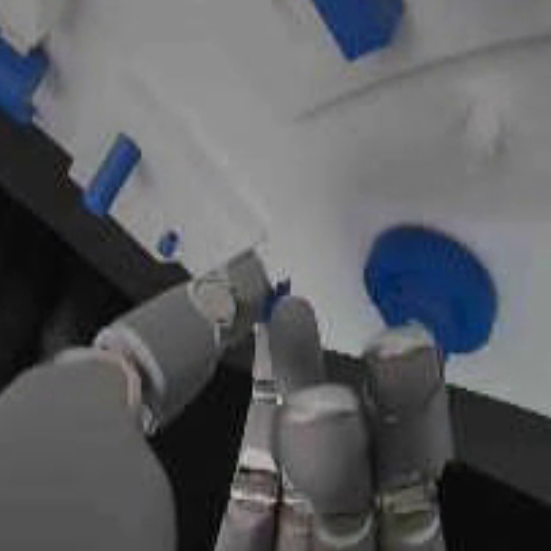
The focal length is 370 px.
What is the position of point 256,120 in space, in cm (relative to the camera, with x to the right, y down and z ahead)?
(-0.6, -5.3, 15.7)

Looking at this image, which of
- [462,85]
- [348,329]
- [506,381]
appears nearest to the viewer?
[462,85]

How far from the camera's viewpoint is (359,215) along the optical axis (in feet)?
0.543

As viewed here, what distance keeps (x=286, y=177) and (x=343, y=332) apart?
115 mm

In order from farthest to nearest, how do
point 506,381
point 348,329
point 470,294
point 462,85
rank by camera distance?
point 348,329 > point 506,381 > point 470,294 > point 462,85

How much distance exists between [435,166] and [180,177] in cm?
13.2

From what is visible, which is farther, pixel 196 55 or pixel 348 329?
pixel 348 329

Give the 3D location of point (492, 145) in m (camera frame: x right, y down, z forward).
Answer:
(0.059, -0.031, 0.094)

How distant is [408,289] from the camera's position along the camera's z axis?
5.98 inches

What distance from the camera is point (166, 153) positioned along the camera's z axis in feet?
0.624

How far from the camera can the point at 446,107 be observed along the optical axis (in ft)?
0.353

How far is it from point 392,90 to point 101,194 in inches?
5.68

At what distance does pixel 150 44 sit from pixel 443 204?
0.128 m

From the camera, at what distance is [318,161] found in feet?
0.512

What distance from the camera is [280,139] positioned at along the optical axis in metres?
0.158

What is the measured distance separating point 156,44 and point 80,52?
59mm

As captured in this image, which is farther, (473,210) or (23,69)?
(23,69)

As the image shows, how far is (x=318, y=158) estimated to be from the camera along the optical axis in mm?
155

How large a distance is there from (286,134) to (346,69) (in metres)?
0.048

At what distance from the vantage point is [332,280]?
218mm

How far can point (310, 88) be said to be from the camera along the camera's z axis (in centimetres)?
12.4

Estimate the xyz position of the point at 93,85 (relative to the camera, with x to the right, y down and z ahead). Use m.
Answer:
(-0.097, -0.094, 0.192)

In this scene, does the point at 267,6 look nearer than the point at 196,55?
Yes
